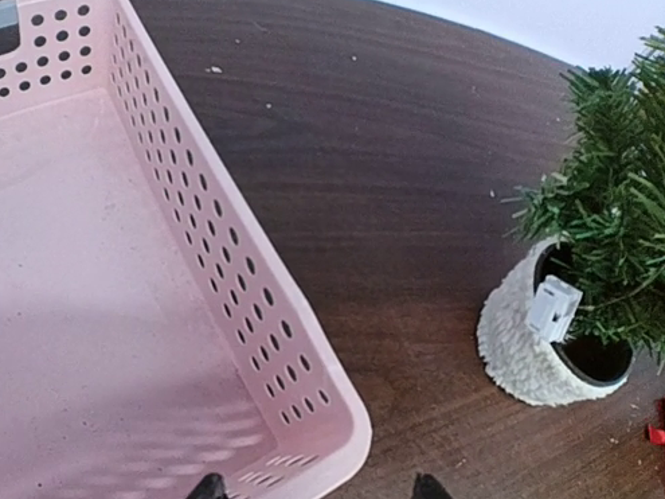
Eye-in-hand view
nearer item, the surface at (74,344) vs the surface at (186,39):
surface at (74,344)
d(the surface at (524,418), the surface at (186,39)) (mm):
392
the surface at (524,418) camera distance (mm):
274
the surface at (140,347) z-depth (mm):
212
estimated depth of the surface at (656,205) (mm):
124
